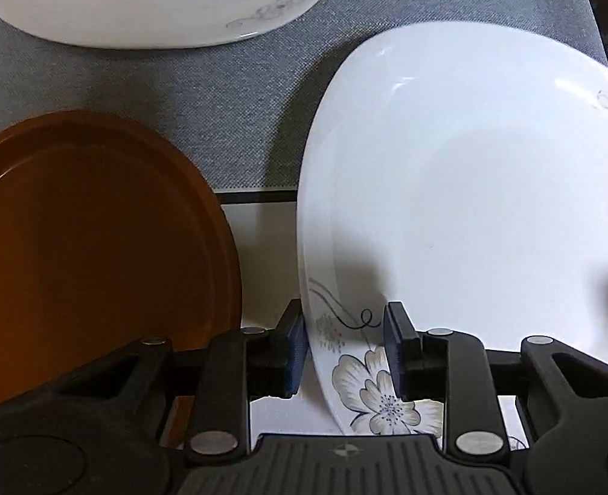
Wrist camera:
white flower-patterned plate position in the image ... (503, 200)
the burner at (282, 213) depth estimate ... No burner visible.
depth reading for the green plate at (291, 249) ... Green plate not visible.
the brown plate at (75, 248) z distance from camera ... 17.7 centimeters.
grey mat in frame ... Yes.
